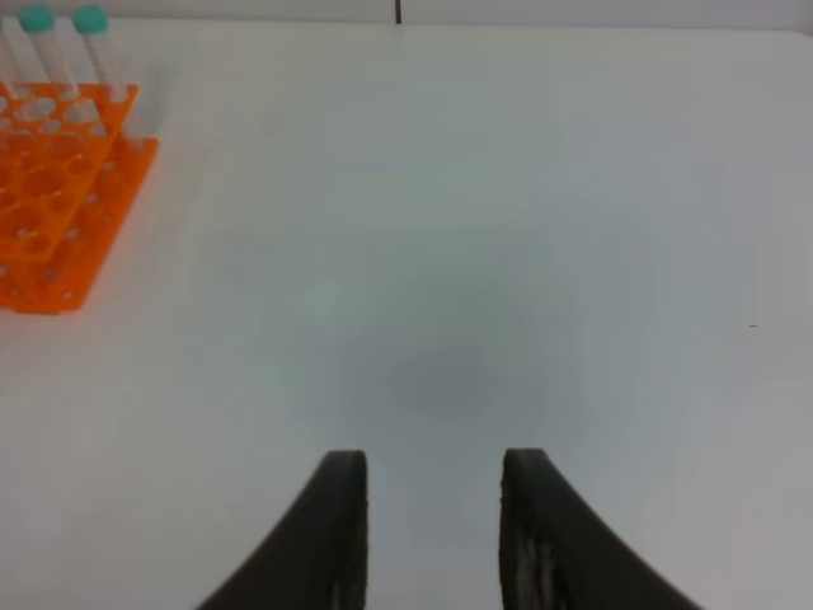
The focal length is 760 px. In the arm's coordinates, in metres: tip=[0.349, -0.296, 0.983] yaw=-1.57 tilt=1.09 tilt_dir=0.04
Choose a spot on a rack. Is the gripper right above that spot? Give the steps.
Rack: at (57, 192)
Spot straight below the gripper: below the image
Error right in the image ≈ -0.211 m
Error up in the image ≈ 0.279 m
Image right, in the arm's axes = (cos(yaw), sin(yaw)) = (cos(-1.57), sin(-1.57)) = (0.001, -1.000)
Image up, in the arm's axes = (-sin(yaw), cos(yaw)) = (1.000, 0.001)
Move = error right * image right + error up * image up = -0.211 * (0.001, -1.000) + 0.279 * (1.000, 0.001) = (0.279, 0.211) m
Goal = tip + move = (0.349, -0.296) + (0.279, 0.211) = (0.628, -0.085) m
Distance to move = sqrt(0.279^2 + 0.211^2) = 0.350 m
Lined up (within 0.02 m)? 0.350 >= 0.02, so no
